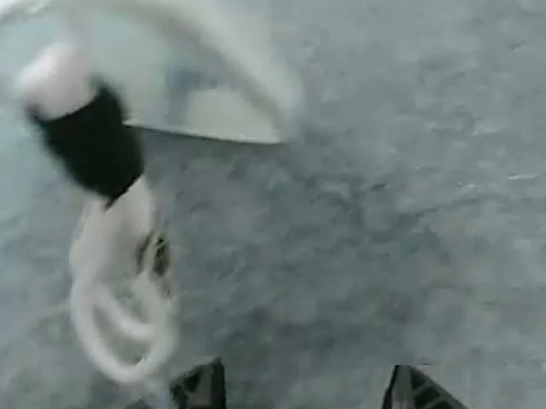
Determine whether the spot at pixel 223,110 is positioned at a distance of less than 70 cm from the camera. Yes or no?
Yes.
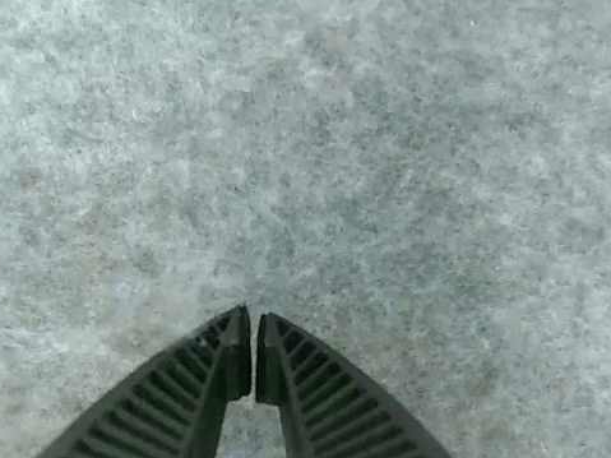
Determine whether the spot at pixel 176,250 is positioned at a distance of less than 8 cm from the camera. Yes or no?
No.
